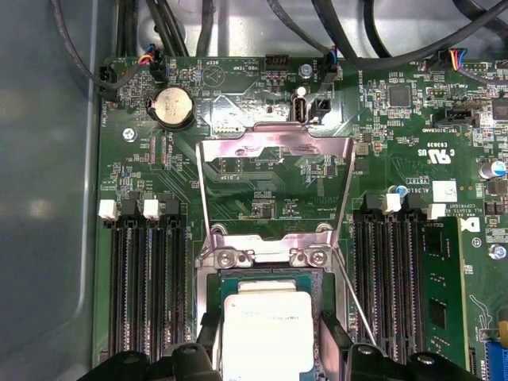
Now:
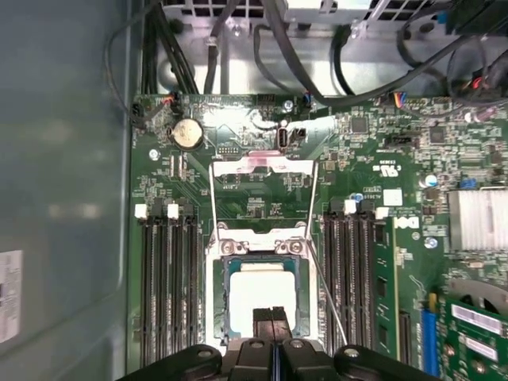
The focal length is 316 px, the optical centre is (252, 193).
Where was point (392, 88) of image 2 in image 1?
[444, 46]
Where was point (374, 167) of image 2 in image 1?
[419, 152]
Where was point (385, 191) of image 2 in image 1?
[434, 183]
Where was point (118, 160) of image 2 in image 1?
[79, 141]
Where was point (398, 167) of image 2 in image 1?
[450, 152]
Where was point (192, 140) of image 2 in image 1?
[179, 115]
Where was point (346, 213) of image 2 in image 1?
[387, 211]
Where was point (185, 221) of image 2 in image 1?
[169, 223]
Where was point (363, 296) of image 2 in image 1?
[410, 324]
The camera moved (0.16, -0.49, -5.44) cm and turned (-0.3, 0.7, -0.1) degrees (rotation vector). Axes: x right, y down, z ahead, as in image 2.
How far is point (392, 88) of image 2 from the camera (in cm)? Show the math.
Match in image 1: (444, 46)
Lens distortion: small
Corrected for the turn = (444, 46) rotated by (0.3, -0.7, 0.1) degrees = (439, 45)
Disparity in x = 439 - 392 = 47 px
Pixels from centre = 439 - 252 = 187 px
Depth = (focal length * move right - pixels from centre * move ahead) / disparity = (316 * 0.16 - 187 * (-5.44)) / 47 = (50.56 - (-1017.28)) / 47 = 1067.84 / 47 = 22.7 cm
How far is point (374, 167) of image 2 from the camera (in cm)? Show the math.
Match in image 1: (419, 152)
Lens distortion: small
Corrected for the turn = (419, 152) rotated by (0.3, -0.7, 0.1) degrees = (414, 151)
Disparity in x = 414 - 374 = 40 px
Pixels from centre = 414 - 252 = 162 px
Depth = (focal length * move right - pixels from centre * move ahead) / disparity = (316 * 0.16 - 162 * (-5.44)) / 40 = (50.56 - (-881.28)) / 40 = 931.84 / 40 = 23.3 cm
